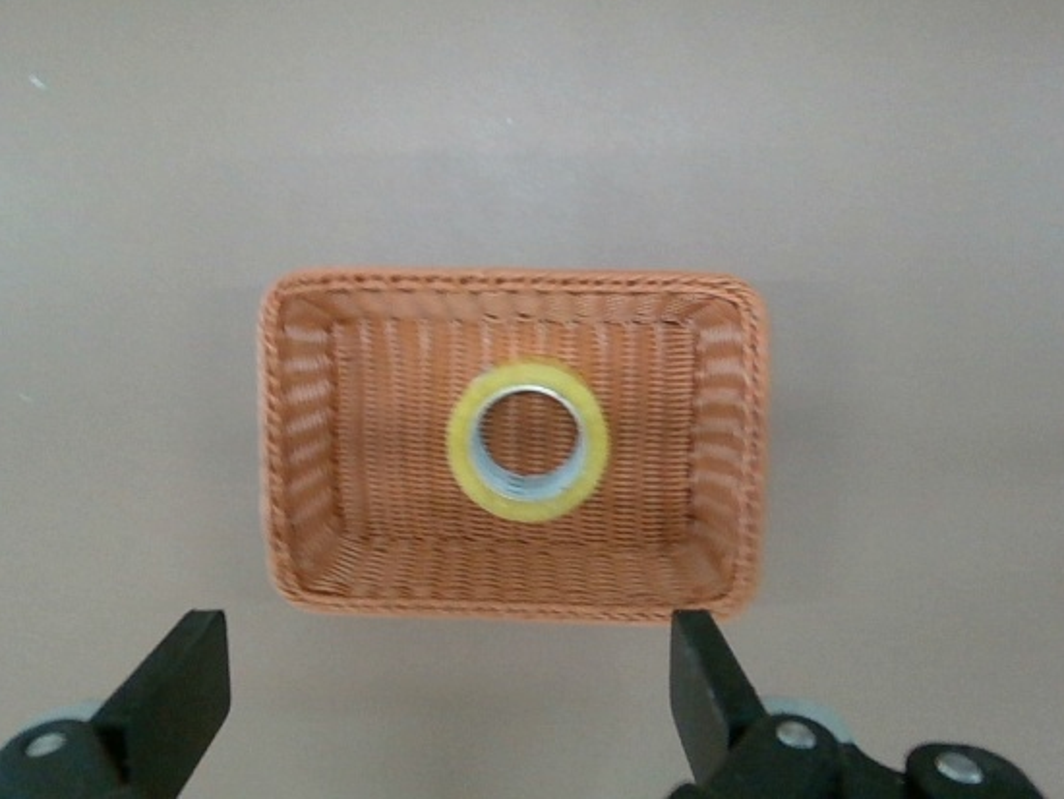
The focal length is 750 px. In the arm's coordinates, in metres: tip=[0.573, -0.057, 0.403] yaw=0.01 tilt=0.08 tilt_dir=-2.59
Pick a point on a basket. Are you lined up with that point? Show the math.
Basket: pixel (310, 453)
Going straight down, the gripper lands at: (521, 357)
Offset right in the picture ≈ -0.155 m
Offset up in the picture ≈ -0.065 m
Picture right, in the arm's axes = (cos(yaw), sin(yaw)) = (cos(0.01), sin(0.01)) = (1.000, 0.010)
Picture up, in the arm's axes = (-sin(yaw), cos(yaw)) = (-0.010, 1.000)
Move = offset right × picture right + offset up × picture up = -0.155 × (1.000, 0.010) + (-0.065) × (-0.010, 1.000) = (-0.154, -0.067) m
Goal = tip + move = (0.573, -0.057) + (-0.154, -0.067) = (0.419, -0.124) m
Distance to move = √((-0.154)² + (-0.067)²) = 0.168 m
Lined up (within 0.02 m)? 0.168 ≥ 0.02, so no
